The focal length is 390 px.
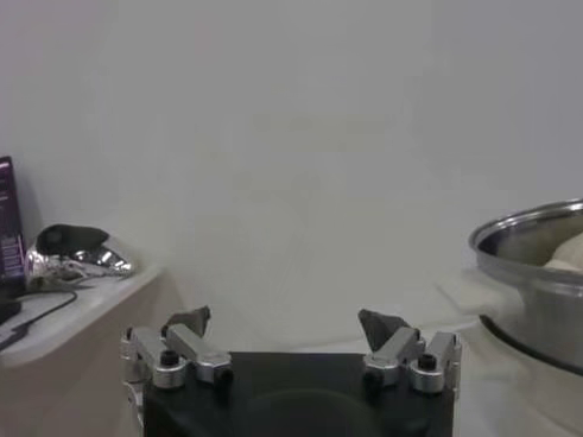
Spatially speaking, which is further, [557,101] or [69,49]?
[69,49]

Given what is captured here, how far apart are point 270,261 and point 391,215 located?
227 millimetres

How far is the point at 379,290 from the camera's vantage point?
2.294ft

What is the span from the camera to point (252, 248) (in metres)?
0.706

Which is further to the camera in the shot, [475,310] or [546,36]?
[546,36]

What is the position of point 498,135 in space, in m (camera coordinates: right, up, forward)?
(0.335, 0.134, 0.649)

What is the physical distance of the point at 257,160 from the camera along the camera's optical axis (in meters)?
0.685

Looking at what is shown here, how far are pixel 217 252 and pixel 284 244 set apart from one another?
124mm

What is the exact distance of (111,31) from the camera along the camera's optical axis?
26.76 inches

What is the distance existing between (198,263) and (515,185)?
0.561m

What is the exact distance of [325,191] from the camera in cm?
68.2

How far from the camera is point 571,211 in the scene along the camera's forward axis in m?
0.442

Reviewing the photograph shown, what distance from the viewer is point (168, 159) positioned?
2.289 feet

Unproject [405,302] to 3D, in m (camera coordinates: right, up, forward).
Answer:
(0.201, -0.148, 0.699)

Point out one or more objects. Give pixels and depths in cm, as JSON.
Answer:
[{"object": "steamer", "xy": [572, 297], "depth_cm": 26.5}]

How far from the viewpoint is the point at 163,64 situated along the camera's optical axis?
0.678 metres

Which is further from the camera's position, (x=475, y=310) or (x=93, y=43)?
(x=93, y=43)

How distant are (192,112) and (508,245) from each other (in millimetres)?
527
